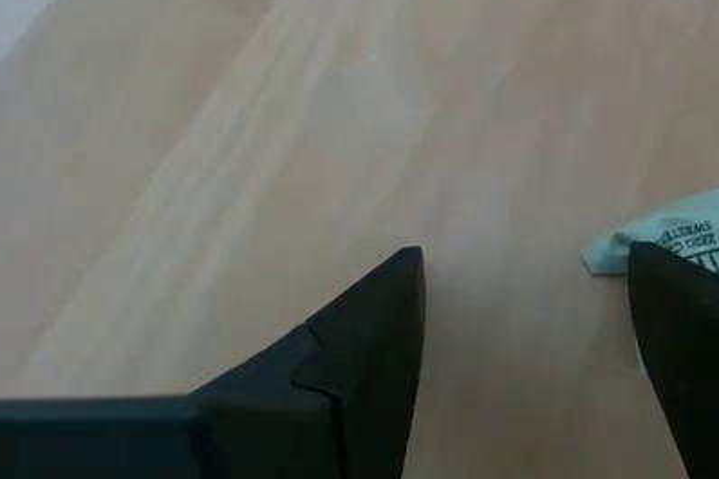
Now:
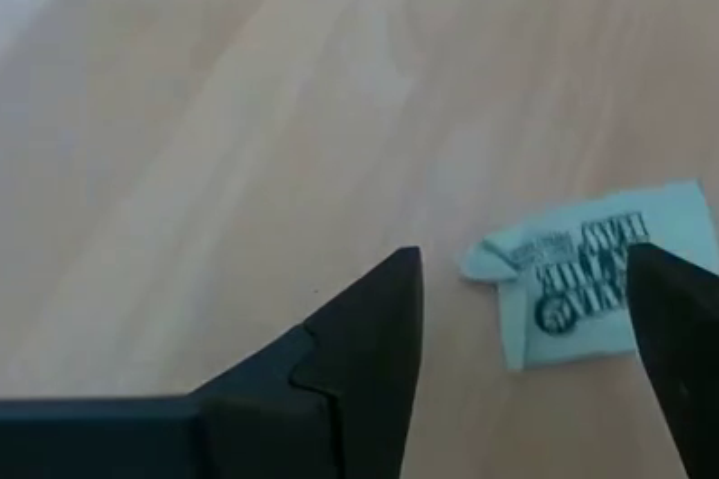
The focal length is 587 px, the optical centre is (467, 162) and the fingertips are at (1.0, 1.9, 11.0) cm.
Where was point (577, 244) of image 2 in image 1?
[718, 234]
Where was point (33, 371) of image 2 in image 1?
[38, 377]
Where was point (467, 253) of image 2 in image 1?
[599, 247]
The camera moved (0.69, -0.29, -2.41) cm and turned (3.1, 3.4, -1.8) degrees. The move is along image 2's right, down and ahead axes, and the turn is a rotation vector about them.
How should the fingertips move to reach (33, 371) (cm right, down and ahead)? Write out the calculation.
Match in image 1: (38, 377)
Lens distortion: small
With the camera's turn undone = (38, 377) rotated by (-3.1, -3.4, 1.8) degrees = (-36, 410)
Disparity in x = -36 − 33 = -69 px
Pixels from centre = -36 − 467 = -503 px
Depth = (focal length × move right − pixels from centre × move ahead) / disparity = (587 × 0.69 − (-503) × (-2.41)) / (-69) = (405.03 − 1212.23) / (-69) = -807.2 / (-69) = 11.7 cm
Right of the camera ≈ -8.8 cm
Down from the camera ≈ 4.2 cm
From the fingertips = (right, down, depth) − fingertips = (-8.8, 4.2, 11.7) − (1.0, 1.9, 11.0) = (-9.8, 2.3, 0.7) cm
Between the fingers? no
